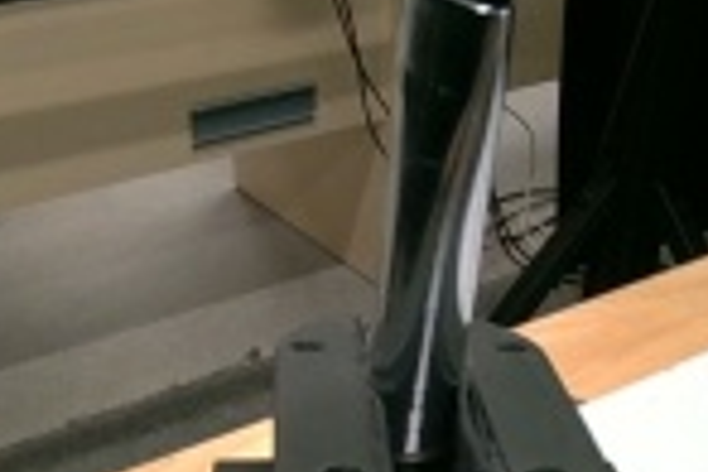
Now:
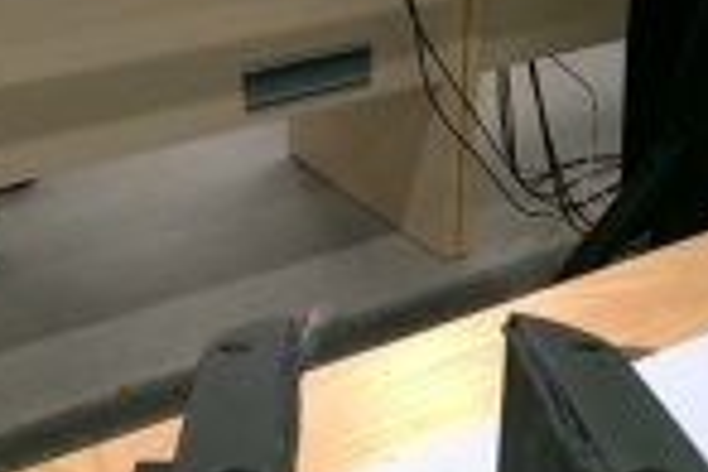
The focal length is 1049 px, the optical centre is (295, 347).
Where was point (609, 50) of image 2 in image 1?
[545, 89]
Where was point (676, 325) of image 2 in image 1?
[602, 375]
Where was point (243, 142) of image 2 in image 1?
[189, 177]
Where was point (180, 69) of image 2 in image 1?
[129, 108]
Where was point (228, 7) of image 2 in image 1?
[176, 48]
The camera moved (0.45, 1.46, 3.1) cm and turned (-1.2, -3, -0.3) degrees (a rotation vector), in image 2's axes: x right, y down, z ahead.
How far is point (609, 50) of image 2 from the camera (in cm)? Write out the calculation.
In image 1: (545, 89)
Lens distortion: small
Corrected for the turn = (545, 89) rotated by (1.2, 3, 0.3) degrees = (607, 63)
Shift in y = 63 − 50 = 13 px
Pixels from centre = 63 − 347 = -284 px
Depth = (focal length × move down − pixels from centre × move ahead) / shift = (1049 × 1.46 − (-284) × 3.1) / 13 = (1531.54 − (-880.4)) / 13 = 2411.94 / 13 = 185.5 cm
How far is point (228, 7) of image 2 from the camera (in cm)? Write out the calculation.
In image 1: (176, 48)
Lens distortion: small
Corrected for the turn = (176, 48) rotated by (1.2, 3, 0.3) degrees = (232, 25)
Shift in y = 25 − 7 = 18 px
Pixels from centre = 25 − 347 = -322 px
Depth = (focal length × move down − pixels from centre × move ahead) / shift = (1049 × 1.46 − (-322) × 3.1) / 18 = (1531.54 − (-998.2)) / 18 = 2529.74 / 18 = 140.5 cm
